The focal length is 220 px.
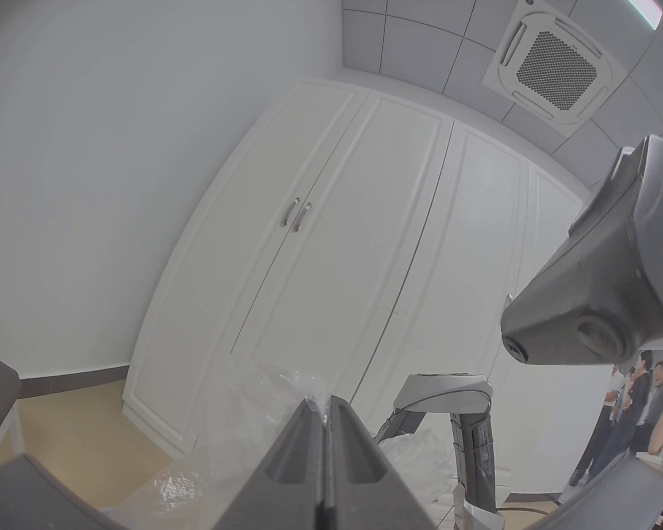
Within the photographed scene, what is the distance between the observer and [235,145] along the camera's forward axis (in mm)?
1016

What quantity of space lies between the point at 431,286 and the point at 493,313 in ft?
0.819

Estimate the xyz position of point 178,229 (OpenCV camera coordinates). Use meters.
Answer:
(-0.729, -0.187, 0.906)

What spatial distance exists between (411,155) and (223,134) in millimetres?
871

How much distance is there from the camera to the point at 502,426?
0.507m

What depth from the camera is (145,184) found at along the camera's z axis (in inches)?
26.04

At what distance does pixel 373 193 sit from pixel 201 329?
2.442 feet

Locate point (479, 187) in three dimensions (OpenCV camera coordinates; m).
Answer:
(0.575, -0.313, 0.745)

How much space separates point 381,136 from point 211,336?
3.191ft

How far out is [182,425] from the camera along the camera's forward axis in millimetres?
545

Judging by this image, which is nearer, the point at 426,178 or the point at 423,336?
the point at 423,336

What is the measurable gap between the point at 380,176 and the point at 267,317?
0.620 metres

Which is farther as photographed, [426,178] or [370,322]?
[426,178]

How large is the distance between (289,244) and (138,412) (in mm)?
909

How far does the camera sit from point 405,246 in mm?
686

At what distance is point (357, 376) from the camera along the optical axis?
1.916 feet

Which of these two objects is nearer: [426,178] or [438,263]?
[438,263]

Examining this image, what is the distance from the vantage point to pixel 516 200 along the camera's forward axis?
0.730m

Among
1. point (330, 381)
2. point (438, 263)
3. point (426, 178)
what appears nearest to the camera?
point (330, 381)

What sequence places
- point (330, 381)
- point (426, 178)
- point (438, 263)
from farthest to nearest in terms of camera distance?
point (426, 178) > point (438, 263) > point (330, 381)

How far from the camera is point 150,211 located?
0.728m

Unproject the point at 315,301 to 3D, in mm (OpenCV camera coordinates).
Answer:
(-49, 108, 648)

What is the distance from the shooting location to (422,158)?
77.9cm
